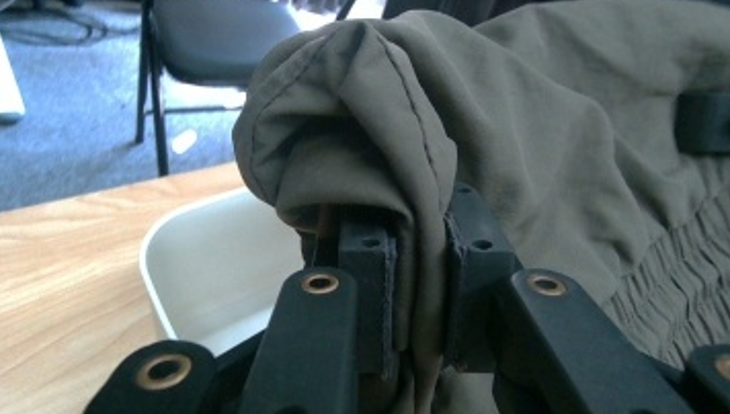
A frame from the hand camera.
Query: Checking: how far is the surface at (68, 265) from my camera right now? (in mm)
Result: 297 mm.
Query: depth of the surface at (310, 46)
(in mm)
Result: 90 mm.
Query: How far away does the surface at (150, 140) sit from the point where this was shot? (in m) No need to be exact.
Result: 1.30 m.
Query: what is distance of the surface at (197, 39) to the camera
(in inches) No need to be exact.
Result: 35 in.
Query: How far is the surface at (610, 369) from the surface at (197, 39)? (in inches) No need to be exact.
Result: 39 in.
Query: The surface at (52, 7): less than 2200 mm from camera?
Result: Yep.
